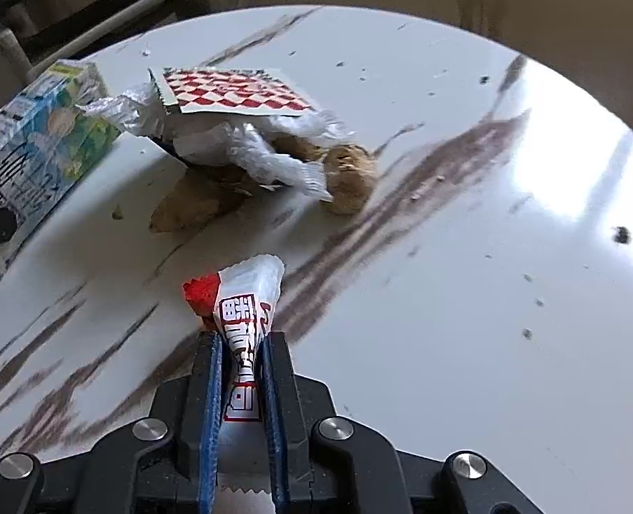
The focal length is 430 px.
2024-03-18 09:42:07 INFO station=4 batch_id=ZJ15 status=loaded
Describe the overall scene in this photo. A black two-fingered gripper is holding a small wrapper over a white, marble-patterned table with brown veins. Further back are crumpled clear plastic, a red-and-white checked piece, some brown lumpy items and a colourful box. Small crumbs are scattered across the tabletop.
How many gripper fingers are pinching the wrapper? Two fingers.
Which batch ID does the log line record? The log line records batch ID ZJ15.
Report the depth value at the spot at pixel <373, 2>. 64.1 cm
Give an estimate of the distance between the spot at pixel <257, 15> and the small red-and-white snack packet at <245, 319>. 27.0 cm
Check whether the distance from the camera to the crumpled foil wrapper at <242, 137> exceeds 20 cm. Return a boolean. False
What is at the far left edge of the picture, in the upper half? It is a colourful box or carton with blue, green and yellow printing.
